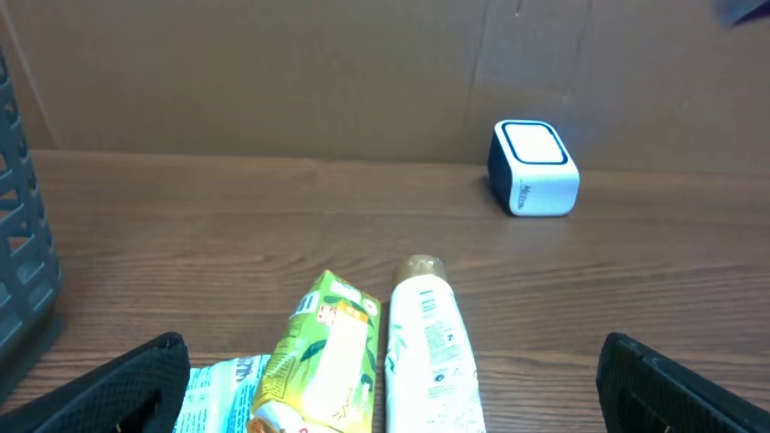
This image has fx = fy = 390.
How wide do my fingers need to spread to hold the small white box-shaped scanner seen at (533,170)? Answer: 11.0 centimeters
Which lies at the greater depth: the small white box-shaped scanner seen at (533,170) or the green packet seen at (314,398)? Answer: The small white box-shaped scanner
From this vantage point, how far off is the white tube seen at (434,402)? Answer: 22.7 centimeters
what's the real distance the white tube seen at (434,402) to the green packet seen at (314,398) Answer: 6.9 centimeters
